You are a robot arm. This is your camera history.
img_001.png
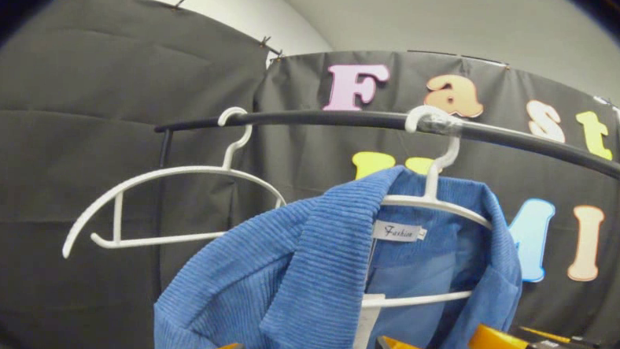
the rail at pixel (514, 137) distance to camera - 0.18 m.
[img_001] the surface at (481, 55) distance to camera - 1.95 m.
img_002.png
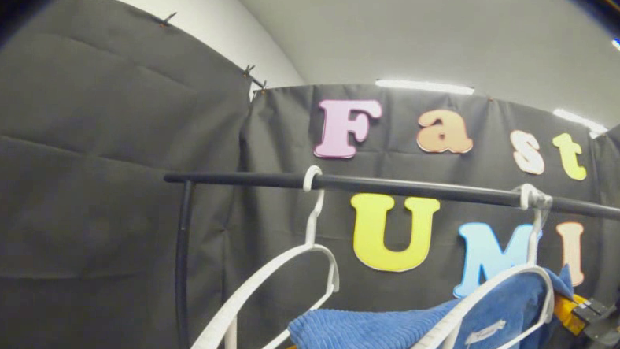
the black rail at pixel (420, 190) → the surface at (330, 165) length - 0.84 m.
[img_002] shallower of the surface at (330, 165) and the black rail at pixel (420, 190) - The black rail at pixel (420, 190).
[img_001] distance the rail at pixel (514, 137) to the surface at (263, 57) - 1.48 m.
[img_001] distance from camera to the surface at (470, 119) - 0.89 m.
